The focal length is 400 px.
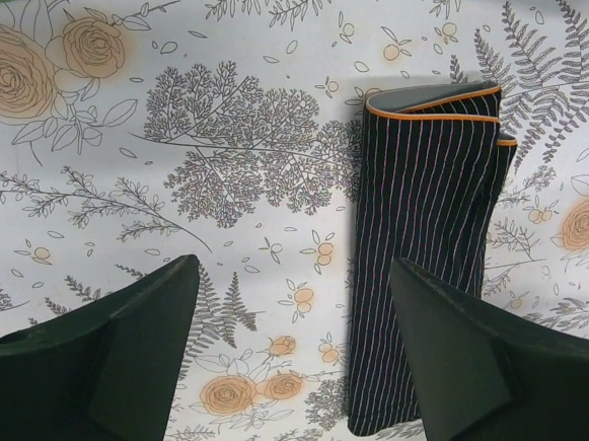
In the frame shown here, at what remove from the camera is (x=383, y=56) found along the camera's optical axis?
8.23 inches

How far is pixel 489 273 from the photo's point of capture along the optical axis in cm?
28.8

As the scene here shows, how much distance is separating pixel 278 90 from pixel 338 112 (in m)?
0.035

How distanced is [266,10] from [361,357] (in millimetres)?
229

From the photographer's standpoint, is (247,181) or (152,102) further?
(247,181)

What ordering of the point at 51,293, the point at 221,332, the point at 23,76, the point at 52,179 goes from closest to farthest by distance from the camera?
the point at 23,76, the point at 52,179, the point at 51,293, the point at 221,332

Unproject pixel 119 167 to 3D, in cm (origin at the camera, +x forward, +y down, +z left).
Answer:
(20.8, -2.8, 9.2)

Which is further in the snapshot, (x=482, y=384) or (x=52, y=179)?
(x=52, y=179)

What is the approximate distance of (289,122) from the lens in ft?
0.704

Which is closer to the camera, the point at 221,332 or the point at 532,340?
the point at 532,340

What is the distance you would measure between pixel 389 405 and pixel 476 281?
11.9 centimetres

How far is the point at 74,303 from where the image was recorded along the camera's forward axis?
23.7 cm

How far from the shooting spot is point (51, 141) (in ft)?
0.646

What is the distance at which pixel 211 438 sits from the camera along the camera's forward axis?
0.307 m

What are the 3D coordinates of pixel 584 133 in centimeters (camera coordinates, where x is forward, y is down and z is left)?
(25.3, -5.6, -18.8)

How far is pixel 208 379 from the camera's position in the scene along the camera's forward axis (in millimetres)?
281

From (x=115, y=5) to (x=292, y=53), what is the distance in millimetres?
84

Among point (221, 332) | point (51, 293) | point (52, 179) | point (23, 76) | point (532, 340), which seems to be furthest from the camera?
point (221, 332)

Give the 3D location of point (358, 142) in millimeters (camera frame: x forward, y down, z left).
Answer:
(227, -45, -37)

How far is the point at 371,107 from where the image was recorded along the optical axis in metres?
0.196

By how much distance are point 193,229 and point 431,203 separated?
0.447 feet

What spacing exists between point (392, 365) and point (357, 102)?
188 millimetres

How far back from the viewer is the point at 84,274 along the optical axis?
23.0cm
